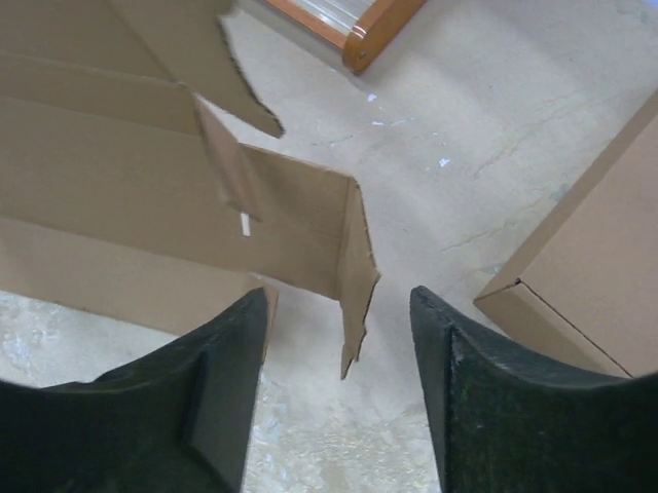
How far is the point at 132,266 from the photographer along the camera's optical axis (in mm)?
254

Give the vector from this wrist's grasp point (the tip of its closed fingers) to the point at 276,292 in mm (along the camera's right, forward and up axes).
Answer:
(-37, 106, -10)

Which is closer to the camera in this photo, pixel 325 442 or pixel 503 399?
pixel 503 399

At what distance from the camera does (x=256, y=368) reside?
5.20 inches

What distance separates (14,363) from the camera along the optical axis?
0.24m

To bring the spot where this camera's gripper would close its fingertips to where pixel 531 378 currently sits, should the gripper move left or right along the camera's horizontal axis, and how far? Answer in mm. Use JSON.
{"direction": "right", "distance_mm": 33}

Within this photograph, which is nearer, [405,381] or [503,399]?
[503,399]

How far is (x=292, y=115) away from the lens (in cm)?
28.9

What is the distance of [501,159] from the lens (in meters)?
0.28

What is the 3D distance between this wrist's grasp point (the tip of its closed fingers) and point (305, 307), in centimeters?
10.8

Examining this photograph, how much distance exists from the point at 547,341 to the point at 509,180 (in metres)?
0.12

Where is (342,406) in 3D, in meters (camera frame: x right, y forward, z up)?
(0.004, 0.240, -0.092)

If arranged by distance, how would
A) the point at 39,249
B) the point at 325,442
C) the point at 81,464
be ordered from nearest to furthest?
1. the point at 81,464
2. the point at 325,442
3. the point at 39,249

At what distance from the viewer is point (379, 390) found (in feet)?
0.80

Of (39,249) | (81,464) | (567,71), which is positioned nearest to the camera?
(81,464)

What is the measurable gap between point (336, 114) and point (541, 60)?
165mm

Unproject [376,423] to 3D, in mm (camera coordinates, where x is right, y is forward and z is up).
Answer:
(24, 238, -101)

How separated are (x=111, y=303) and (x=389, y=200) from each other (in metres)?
0.19

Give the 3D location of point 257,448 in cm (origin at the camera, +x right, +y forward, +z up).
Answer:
(-4.6, 23.3, -11.4)

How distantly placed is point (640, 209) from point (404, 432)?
17.8 cm

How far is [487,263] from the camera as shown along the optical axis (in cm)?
26.3

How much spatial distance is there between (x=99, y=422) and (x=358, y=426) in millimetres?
209

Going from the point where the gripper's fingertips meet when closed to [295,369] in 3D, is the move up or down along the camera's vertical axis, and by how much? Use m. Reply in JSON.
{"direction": "down", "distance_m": 0.055}

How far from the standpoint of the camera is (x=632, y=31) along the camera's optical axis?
1.029 ft

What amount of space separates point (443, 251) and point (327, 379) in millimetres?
111

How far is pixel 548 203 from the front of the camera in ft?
0.90

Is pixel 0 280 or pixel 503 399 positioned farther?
pixel 0 280
